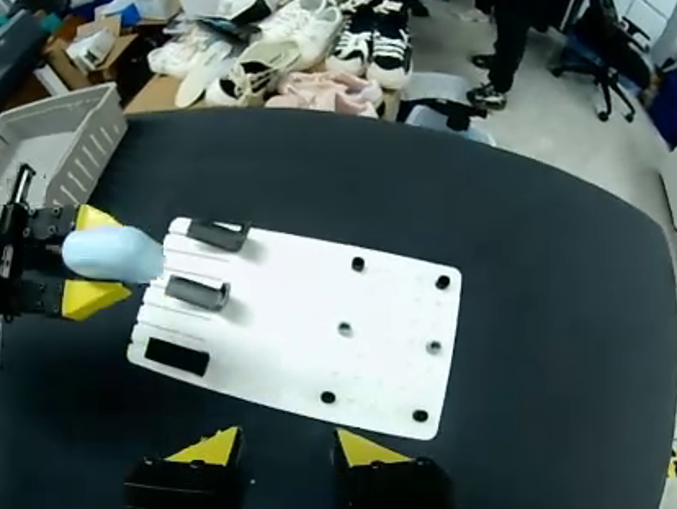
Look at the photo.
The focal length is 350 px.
Query: Checking: how far is the spot at pixel (71, 162) from my camera right now? Round it.
Result: Roughly 32 centimeters.
Query: Is the spot at pixel (147, 431) nearer to the camera than the spot at pixel (501, 99), or the other way round?
Result: The spot at pixel (147, 431).
Query: is the spot at pixel (497, 403) closer than 70 centimeters to the camera
Result: Yep.
Query: Tell me the distance from the camera to the spot at pixel (362, 270). Round it.
Result: Roughly 32 centimeters.
Query: What's the range from the camera to the spot at pixel (324, 66)? Round it.
Result: Roughly 80 centimeters.
Query: what depth is the spot at pixel (331, 164) at
Round it.
Result: Roughly 38 centimeters.
Query: How far would I have to move to get from the spot at pixel (331, 164) to the spot at pixel (362, 270) in a straight line? Round it.
Result: Roughly 13 centimeters.
